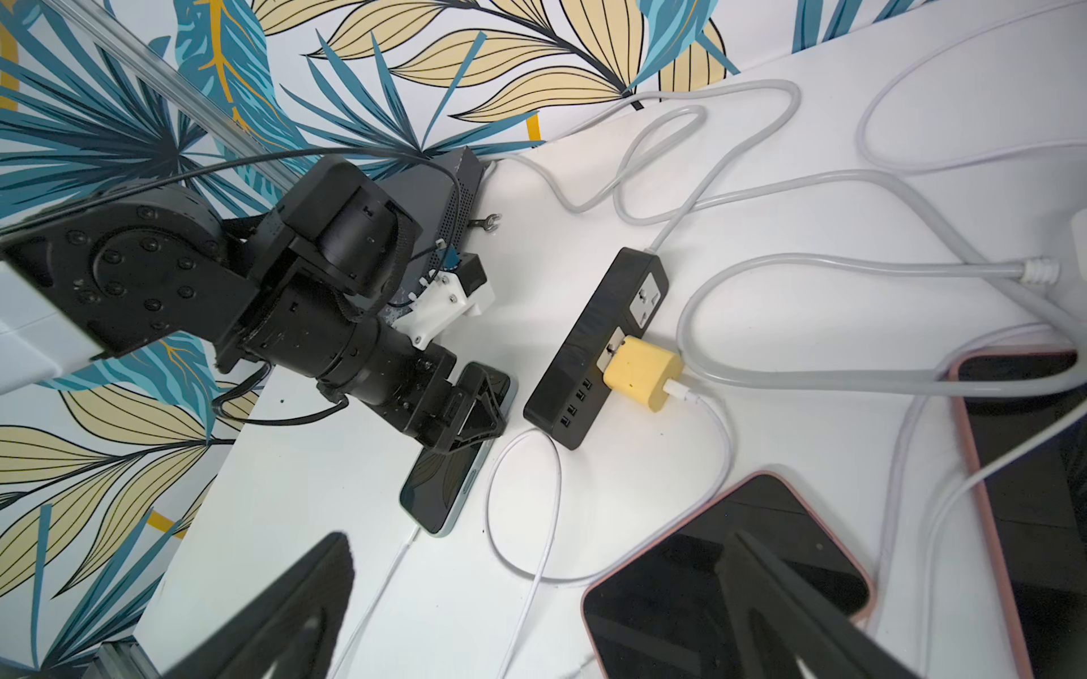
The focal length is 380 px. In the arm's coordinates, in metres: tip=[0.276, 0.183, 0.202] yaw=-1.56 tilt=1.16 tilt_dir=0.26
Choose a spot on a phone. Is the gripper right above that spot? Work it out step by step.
Phone: pixel (654, 614)
Spot straight below the gripper: (689, 600)
Offset right in the picture ≈ -0.021 m
Offset up in the picture ≈ -0.006 m
Picture right, in the arm's axes = (cos(yaw), sin(yaw)) = (cos(-1.56), sin(-1.56)) = (0.011, -1.000)
Picture up, in the arm's axes = (-sin(yaw), cos(yaw)) = (1.000, 0.011)
Move = offset right × picture right + offset up × picture up = -0.021 × (0.011, -1.000) + (-0.006) × (1.000, 0.011) = (-0.006, 0.021) m
Target = tip + move = (0.276, 0.183) + (-0.006, 0.021) = (0.270, 0.204) m
Length of the move = √((-0.006)² + 0.021²) = 0.022 m
Lined up (within 0.02 m)? 0.022 ≥ 0.02, so no
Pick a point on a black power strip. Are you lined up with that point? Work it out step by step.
Black power strip: pixel (571, 392)
Spot straight below the gripper: (689, 600)
Offset right in the picture ≈ -0.049 m
Offset up in the picture ≈ 0.120 m
Picture right, in the arm's axes = (cos(yaw), sin(yaw)) = (cos(-1.56), sin(-1.56)) = (0.011, -1.000)
Picture up, in the arm's axes = (-sin(yaw), cos(yaw)) = (1.000, 0.011)
Move = offset right × picture right + offset up × picture up = -0.049 × (0.011, -1.000) + 0.120 × (1.000, 0.011) = (0.119, 0.050) m
Target = tip + move = (0.276, 0.183) + (0.119, 0.050) = (0.395, 0.233) m
Length of the move = √(0.119² + 0.050²) = 0.129 m
Lined up (within 0.02 m)? 0.129 ≥ 0.02, so no
